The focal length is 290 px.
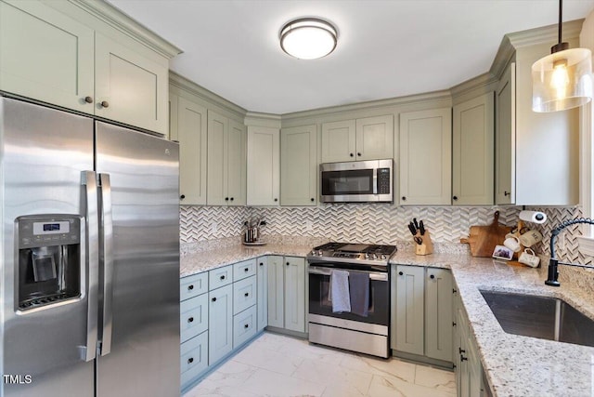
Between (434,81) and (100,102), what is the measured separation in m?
2.42

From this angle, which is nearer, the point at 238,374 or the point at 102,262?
the point at 102,262

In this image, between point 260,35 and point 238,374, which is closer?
point 260,35

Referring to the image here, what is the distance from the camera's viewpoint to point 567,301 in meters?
1.41

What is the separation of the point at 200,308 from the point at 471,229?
2.52 metres

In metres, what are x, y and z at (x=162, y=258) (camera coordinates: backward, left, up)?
(-1.66, 0.78, -0.35)

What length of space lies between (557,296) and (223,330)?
228cm

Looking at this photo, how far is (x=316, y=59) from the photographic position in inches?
80.4

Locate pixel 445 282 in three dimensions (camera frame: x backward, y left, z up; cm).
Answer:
(-233, -121, -68)

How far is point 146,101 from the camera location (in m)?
1.73

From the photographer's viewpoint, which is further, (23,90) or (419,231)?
(419,231)

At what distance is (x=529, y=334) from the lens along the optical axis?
141 centimetres

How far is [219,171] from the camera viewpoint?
2.80m

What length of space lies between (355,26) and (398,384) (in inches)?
98.3

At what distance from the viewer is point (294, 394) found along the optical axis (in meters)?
2.06

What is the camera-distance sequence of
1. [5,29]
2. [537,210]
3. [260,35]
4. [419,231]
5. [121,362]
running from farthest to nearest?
[419,231] > [537,210] > [260,35] > [121,362] > [5,29]

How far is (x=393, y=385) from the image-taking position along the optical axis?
2.16 m

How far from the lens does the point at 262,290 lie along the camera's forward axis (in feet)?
9.72

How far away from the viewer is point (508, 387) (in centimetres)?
76

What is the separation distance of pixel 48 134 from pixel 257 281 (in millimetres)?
2143

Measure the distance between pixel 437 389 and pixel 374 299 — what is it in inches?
29.4

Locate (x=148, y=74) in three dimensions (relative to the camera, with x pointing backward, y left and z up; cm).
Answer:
(-175, 91, 76)

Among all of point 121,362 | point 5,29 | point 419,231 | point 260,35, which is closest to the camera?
point 5,29
